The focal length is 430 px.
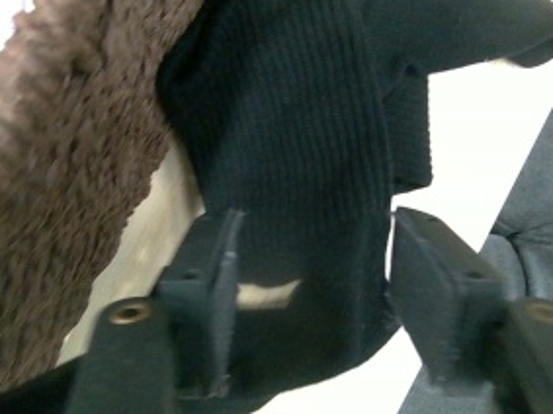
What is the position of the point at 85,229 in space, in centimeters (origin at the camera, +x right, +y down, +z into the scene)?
(-5.4, 0.6, 11.9)

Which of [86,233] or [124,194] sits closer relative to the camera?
[86,233]

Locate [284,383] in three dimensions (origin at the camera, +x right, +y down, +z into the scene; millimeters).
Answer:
(3, 73, 173)

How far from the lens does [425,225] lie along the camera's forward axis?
0.096 meters

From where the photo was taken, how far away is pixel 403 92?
0.183m

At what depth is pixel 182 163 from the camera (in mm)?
179

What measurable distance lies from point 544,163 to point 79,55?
345mm

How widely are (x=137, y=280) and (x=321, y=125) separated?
4.00 inches

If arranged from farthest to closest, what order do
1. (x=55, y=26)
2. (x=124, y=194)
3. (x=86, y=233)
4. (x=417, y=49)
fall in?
(x=417, y=49), (x=124, y=194), (x=86, y=233), (x=55, y=26)

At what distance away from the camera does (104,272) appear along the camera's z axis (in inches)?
6.95

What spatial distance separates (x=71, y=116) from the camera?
75 mm

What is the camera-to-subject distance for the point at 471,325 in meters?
0.073

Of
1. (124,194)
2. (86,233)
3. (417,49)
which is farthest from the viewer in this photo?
(417,49)

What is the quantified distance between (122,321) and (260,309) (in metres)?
0.112

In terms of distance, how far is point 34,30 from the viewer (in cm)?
5.7

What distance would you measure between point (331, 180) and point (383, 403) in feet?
0.418

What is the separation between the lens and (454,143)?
0.658ft

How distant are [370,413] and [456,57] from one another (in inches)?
6.71

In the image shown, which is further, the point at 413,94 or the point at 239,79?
the point at 413,94

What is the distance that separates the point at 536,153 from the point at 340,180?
248mm

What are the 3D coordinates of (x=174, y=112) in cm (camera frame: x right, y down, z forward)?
(-3.9, -3.6, 16.1)

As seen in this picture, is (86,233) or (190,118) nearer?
(86,233)

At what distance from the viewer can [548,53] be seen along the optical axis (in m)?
0.199
